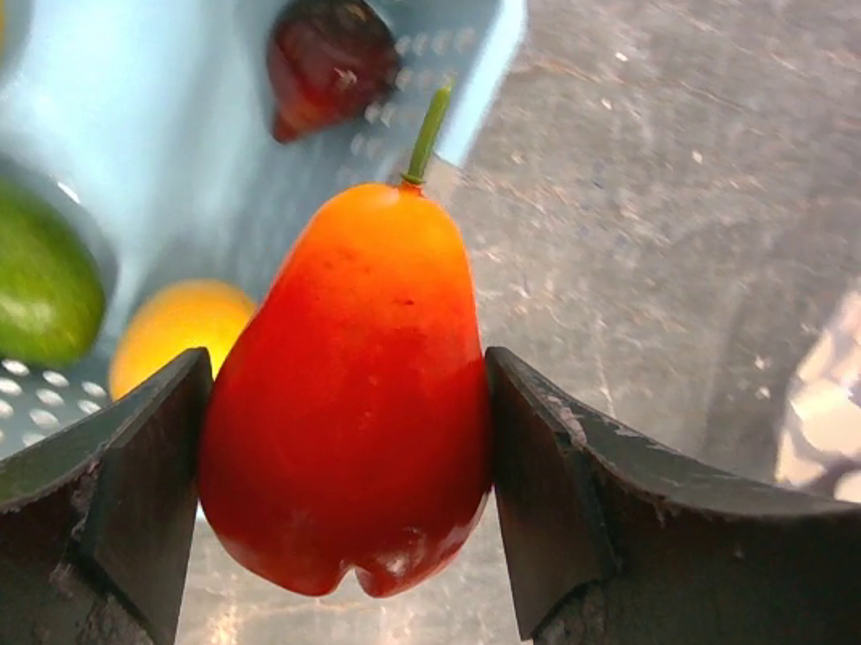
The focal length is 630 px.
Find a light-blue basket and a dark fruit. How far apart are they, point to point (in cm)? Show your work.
Light-blue basket: at (124, 105), depth ~ 24.4 cm
Dark fruit: at (334, 61), depth ~ 23.0 cm
Difference across the image ~ 8.3 cm
Depth difference = 24.4 - 23.0 = 1.4 cm
Distance = sqrt(difference across the image**2 + depth difference**2) = sqrt(8.3**2 + 1.4**2) = 8.4 cm
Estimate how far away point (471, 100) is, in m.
0.203
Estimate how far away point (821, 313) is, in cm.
42.2
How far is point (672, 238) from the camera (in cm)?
35.9
